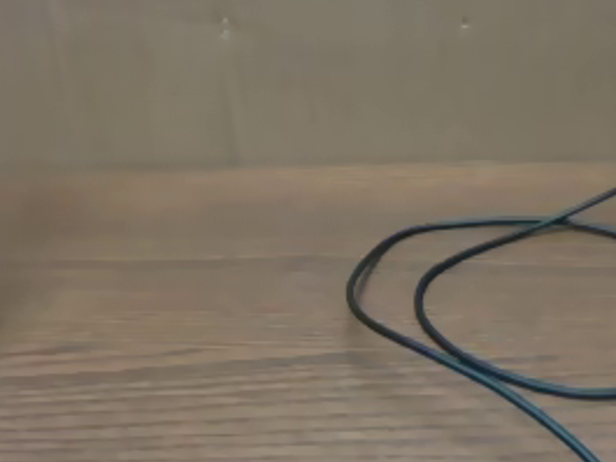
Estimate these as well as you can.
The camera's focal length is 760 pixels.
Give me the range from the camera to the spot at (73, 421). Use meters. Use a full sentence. The depth of the spot at (73, 421) is 0.382 m.
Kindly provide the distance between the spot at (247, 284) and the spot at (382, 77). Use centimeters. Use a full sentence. Between the spot at (247, 284) and the spot at (382, 77), the distance is 22.1 cm.
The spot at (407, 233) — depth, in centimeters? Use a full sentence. Seen from the camera, the spot at (407, 233) lies at a depth of 51.5 cm.
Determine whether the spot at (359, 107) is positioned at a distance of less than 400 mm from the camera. Nope
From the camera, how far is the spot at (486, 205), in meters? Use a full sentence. Seen from the camera, the spot at (486, 205) lies at a depth of 0.544 m.
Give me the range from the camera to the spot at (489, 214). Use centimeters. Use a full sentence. The z-distance from the camera to the spot at (489, 214) is 53.3 cm.
